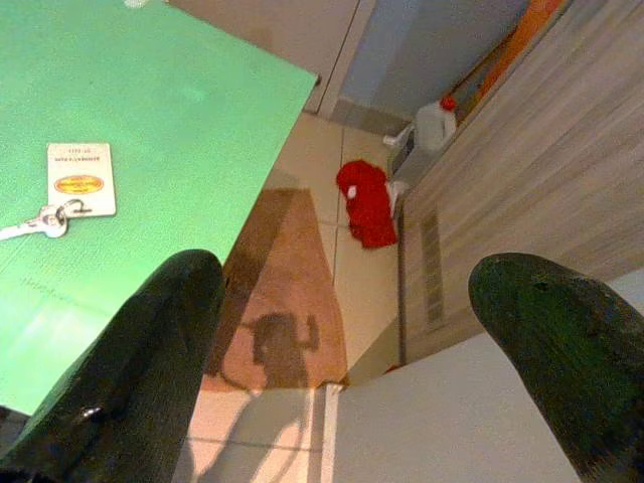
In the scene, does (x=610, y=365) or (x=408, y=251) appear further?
(x=408, y=251)

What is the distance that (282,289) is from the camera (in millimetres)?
928

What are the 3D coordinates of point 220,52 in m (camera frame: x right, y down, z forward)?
(-0.120, -0.228, 0.498)

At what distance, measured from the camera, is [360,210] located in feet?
3.397

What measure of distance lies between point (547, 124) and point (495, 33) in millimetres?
463

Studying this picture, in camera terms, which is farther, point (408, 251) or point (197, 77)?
point (408, 251)

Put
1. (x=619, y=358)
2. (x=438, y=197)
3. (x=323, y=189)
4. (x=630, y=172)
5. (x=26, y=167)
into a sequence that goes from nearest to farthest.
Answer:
(x=619, y=358) → (x=26, y=167) → (x=630, y=172) → (x=438, y=197) → (x=323, y=189)

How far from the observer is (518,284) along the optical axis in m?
0.082

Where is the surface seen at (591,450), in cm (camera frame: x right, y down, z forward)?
(4.5, 3.5, 6.8)

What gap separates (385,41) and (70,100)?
0.782 metres

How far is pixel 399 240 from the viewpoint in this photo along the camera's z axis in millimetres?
1027

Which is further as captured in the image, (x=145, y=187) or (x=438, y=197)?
(x=438, y=197)

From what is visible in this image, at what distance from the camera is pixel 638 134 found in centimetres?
45.5

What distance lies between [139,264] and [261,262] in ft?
1.986

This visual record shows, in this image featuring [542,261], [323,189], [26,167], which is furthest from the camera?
[323,189]

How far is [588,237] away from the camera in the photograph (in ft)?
1.613

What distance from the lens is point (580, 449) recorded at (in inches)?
2.81

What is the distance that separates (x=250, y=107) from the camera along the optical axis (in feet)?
1.527

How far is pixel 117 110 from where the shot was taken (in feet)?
1.342

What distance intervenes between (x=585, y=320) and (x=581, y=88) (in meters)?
0.608

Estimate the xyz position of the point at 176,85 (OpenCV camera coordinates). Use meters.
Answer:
(-0.157, -0.171, 0.450)

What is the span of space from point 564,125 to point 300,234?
1.968 feet
